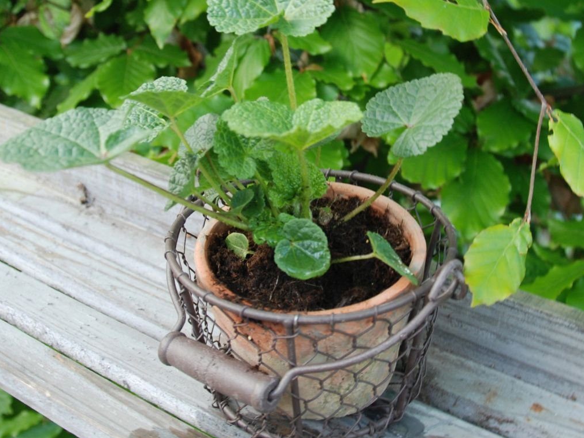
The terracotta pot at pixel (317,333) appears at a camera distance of 538 mm.
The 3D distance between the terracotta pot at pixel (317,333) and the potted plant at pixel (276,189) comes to 92 mm.
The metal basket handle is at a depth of 513 mm.
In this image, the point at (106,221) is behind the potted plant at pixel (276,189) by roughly 190 mm.
